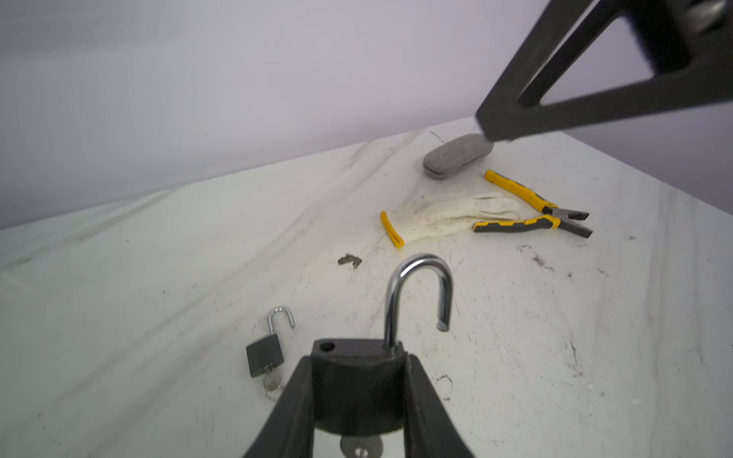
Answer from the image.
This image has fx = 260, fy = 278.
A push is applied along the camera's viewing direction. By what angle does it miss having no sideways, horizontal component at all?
approx. 45°
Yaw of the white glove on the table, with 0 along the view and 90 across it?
approx. 74°
